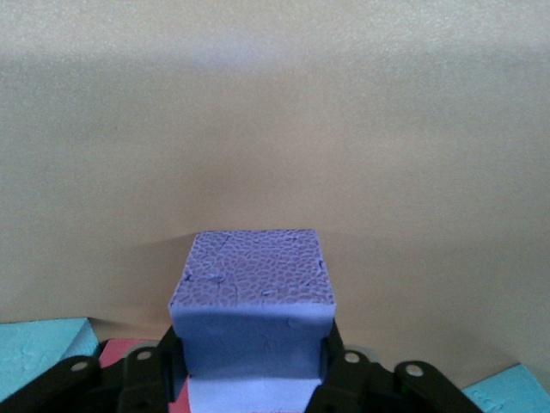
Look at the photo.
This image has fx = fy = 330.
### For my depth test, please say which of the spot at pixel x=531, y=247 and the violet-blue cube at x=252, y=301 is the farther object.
spot at pixel x=531, y=247

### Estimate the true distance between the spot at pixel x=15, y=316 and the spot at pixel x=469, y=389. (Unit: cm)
29.1

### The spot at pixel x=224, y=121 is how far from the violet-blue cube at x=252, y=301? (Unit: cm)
7.7

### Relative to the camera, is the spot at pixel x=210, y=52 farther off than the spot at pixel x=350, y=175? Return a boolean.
False

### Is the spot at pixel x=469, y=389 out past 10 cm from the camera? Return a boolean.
True

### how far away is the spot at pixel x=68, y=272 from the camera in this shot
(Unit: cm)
17.8

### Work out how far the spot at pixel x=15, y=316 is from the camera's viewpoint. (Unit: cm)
19.1

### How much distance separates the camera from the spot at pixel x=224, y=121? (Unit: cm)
14.6

